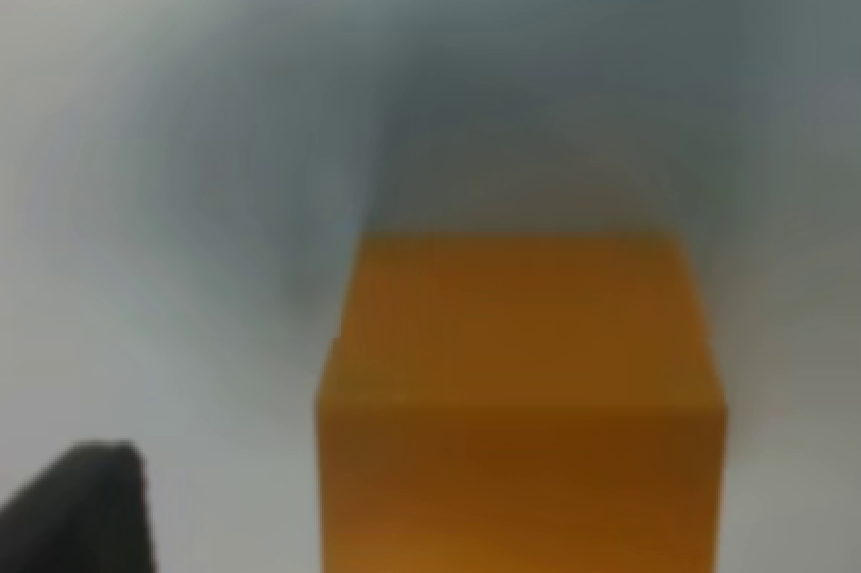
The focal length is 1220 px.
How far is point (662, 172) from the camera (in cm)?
15.0
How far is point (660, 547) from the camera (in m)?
0.123
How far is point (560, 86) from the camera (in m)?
0.147
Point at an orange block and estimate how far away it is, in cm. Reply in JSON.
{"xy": [523, 404], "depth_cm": 11.8}
